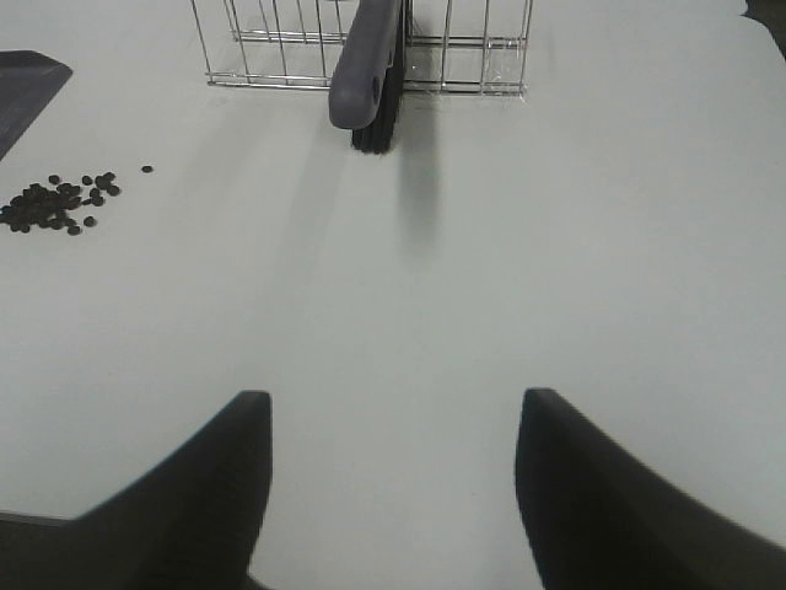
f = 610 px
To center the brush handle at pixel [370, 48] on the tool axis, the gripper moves 8 millimeters left and 66 millimeters up.
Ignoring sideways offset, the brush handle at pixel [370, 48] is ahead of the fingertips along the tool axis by 292 millimeters.
